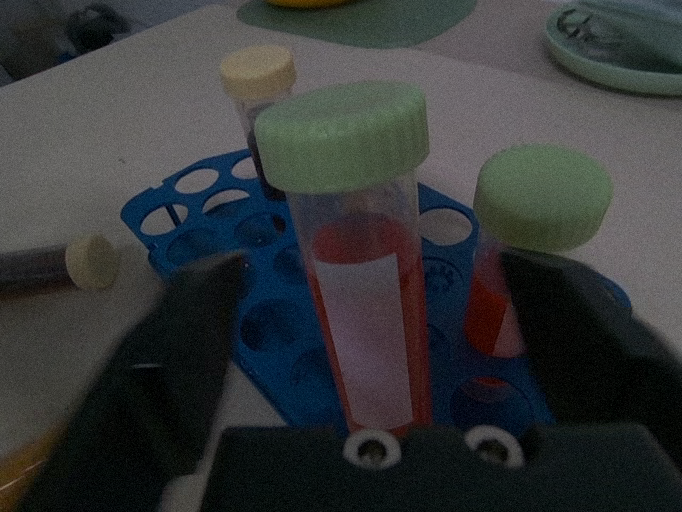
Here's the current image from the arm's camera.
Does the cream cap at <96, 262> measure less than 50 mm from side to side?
Yes
